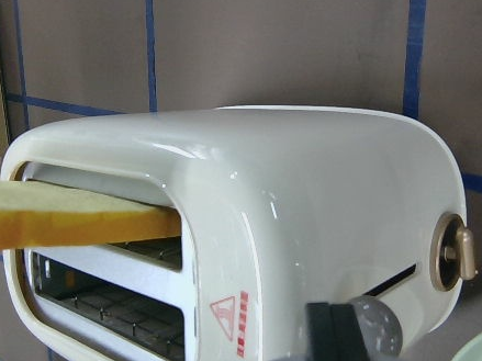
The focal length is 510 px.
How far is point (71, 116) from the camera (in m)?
0.54
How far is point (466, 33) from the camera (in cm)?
27.8
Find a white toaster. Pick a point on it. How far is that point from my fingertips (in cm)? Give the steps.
Where the fingertips would meet: at (330, 338), depth ≈ 16.0 cm
White toaster: at (335, 205), depth ≈ 19.2 cm
Ahead = object depth - fingertip depth = 19.2 - 16.0 = 3.2 cm
Right of the fingertips ≈ 0.4 cm
Down from the fingertips ≈ -3.8 cm
Straight-line distance = √(ahead² + right² + down²) = √(3.2² + 0.4² + (-3.8)²) = 5.0 cm
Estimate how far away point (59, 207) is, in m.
0.19
